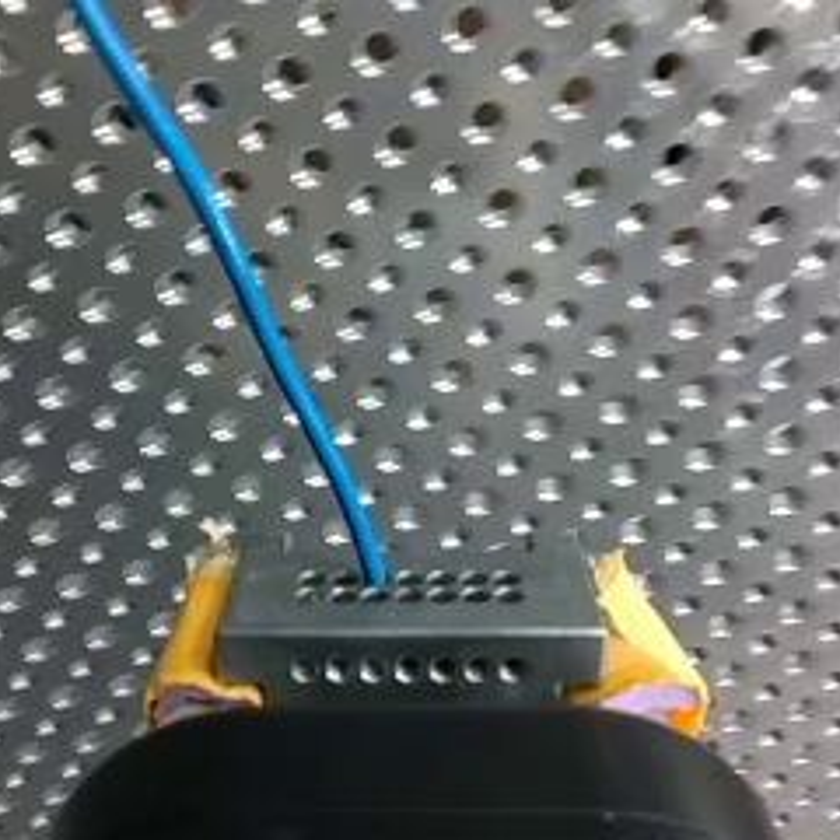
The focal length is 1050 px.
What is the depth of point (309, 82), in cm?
23.2
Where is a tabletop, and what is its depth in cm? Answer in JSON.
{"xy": [782, 264], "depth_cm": 25.2}
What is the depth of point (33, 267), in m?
0.26
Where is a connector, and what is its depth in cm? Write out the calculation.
Location: (414, 635)
Endpoints: (225, 619), (600, 619)
Size in pixels = 600 − 225 = 375 px
Real size ≈ 4.0 cm
Distance = focal length × real size / size in pixels = 1050 × 4.0 / 375 = 11.2 cm
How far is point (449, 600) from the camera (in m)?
0.12
